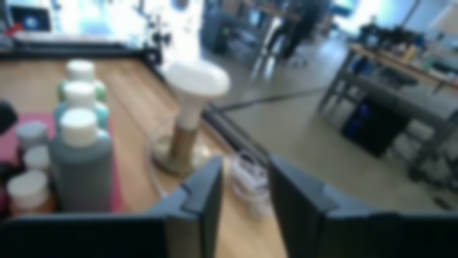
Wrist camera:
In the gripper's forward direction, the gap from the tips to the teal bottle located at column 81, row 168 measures 7 centimeters.
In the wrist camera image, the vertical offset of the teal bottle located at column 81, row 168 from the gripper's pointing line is 4 centimeters down.
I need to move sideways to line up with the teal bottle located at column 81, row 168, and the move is 13 centimeters to the left.
